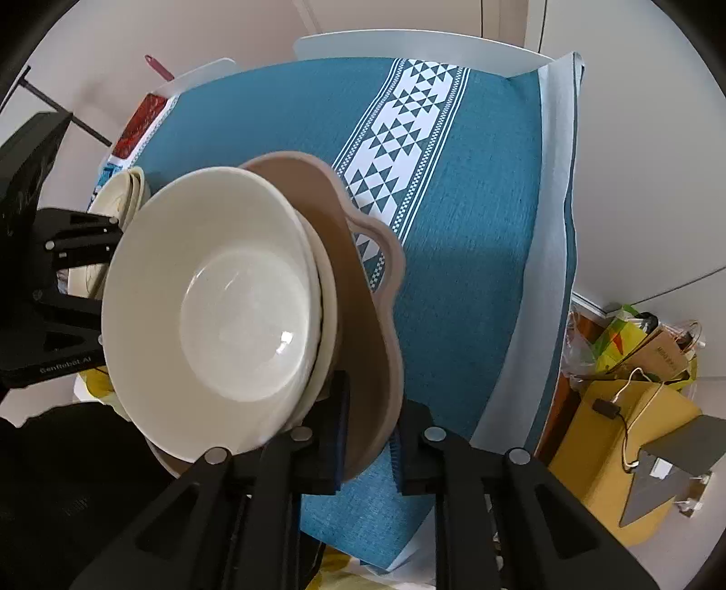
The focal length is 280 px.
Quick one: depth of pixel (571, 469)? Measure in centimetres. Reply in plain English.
From the lens, pixel (571, 469) is about 45.1 centimetres away.

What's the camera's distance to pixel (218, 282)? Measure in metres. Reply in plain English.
The camera sees pixel (218, 282) at a depth of 0.129 metres.

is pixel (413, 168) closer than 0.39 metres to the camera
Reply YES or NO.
YES

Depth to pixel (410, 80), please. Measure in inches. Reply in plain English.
From the lens, pixel (410, 80) is about 6.9 inches away.

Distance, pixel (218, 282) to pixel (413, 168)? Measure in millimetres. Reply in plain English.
The distance of pixel (218, 282) from pixel (413, 168) is about 137 millimetres.

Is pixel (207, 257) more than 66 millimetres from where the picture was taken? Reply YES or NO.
YES

